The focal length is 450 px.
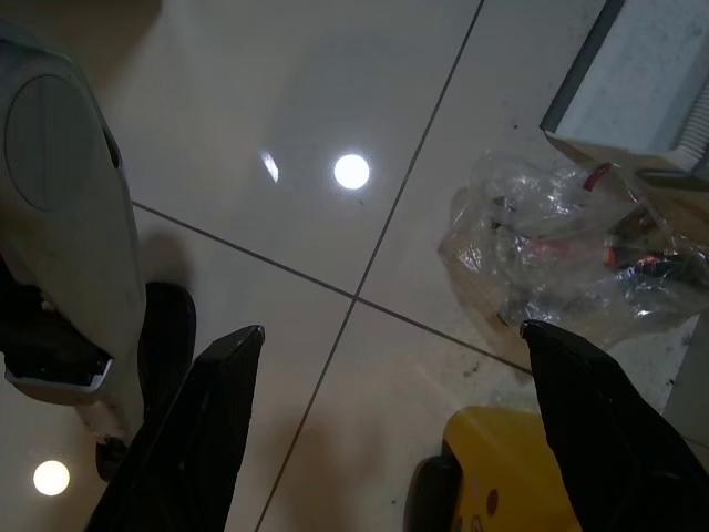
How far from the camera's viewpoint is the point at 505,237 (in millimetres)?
435

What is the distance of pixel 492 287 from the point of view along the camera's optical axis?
17.59 inches

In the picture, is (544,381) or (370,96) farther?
(370,96)

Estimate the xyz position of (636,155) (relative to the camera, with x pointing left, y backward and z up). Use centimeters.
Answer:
(-25.4, -40.3, 8.8)

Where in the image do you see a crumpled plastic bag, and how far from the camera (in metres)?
(553, 249), 0.419 metres

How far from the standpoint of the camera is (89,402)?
274mm

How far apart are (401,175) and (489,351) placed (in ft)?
0.693

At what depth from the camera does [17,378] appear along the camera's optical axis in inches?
9.99

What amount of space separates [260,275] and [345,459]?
0.750 ft

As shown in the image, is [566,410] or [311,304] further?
[311,304]

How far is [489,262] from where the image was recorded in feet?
1.461

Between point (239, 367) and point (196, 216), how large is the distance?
0.430 meters

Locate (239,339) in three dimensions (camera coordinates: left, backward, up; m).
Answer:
(0.025, -0.097, -0.019)

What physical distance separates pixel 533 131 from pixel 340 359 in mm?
318

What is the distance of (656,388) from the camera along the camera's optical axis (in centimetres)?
45.9

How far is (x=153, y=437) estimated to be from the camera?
2.79 inches

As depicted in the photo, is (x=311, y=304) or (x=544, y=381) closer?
(x=544, y=381)

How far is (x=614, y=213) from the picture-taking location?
0.408 meters
